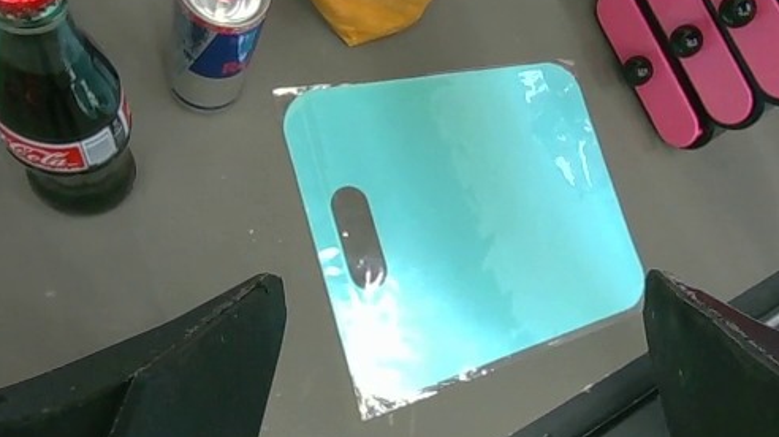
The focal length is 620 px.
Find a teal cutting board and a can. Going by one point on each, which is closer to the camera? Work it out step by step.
Teal cutting board: pixel (475, 176), depth ≈ 55.0 cm
Can: pixel (222, 2), depth ≈ 35.0 cm
Comparison: 35.0 < 55.0
Closer to the camera: can
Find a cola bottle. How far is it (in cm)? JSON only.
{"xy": [54, 89], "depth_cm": 25.8}
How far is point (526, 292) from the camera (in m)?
0.543
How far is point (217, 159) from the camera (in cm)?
45.7
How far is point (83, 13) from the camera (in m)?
0.441
